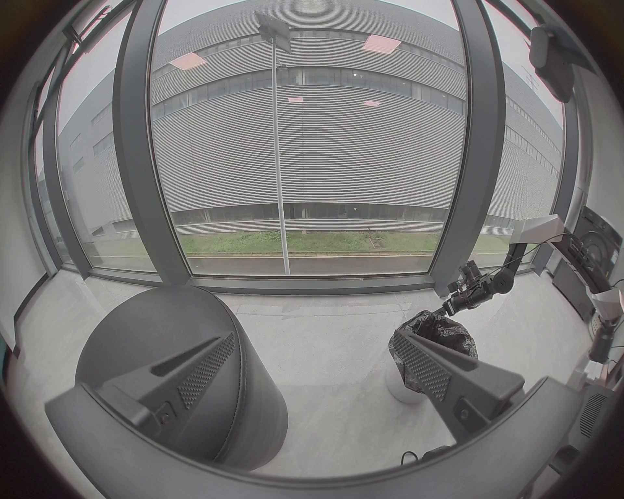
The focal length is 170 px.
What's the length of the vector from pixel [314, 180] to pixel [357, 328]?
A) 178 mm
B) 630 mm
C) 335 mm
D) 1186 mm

B

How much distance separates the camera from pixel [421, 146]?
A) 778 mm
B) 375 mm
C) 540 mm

C

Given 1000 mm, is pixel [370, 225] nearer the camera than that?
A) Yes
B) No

A

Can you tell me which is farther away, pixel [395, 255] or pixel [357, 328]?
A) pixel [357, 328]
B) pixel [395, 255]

B

